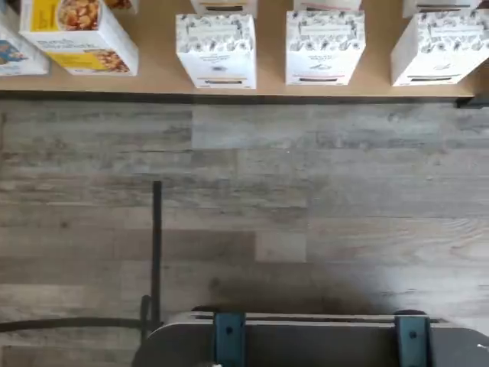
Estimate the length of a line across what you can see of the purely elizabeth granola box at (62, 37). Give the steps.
True span ≈ 17.7 cm
Edge pixels: (26, 37), (129, 37)
Span in the image = 129 - 26 = 103 px
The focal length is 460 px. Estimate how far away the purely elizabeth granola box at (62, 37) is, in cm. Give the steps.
Distance = focal length · true span / span in the image = 460 · 17.7 / 103 = 79.0 cm
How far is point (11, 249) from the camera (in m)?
0.986
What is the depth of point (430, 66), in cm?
78.1
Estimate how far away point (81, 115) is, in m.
1.003
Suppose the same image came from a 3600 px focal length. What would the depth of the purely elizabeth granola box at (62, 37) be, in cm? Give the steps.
Distance = focal length · true span / span in the image = 3600 · 17.7 / 103 = 618.6 cm
